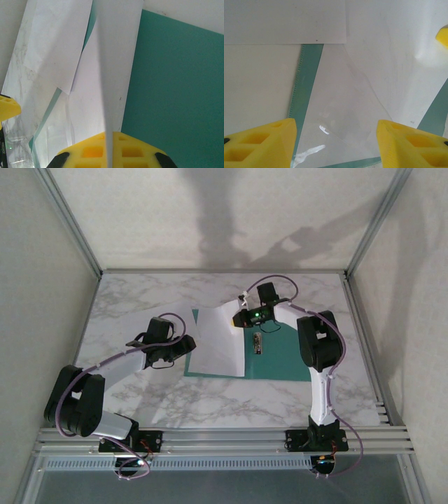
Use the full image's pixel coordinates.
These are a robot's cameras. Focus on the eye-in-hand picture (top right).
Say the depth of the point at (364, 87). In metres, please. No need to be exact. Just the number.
0.18
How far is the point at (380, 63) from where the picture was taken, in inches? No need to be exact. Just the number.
8
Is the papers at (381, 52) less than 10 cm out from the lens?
No
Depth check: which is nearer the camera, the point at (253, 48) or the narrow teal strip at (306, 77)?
point at (253, 48)
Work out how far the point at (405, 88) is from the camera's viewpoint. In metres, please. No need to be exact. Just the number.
0.25
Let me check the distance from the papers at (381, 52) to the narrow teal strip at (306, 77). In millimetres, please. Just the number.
118
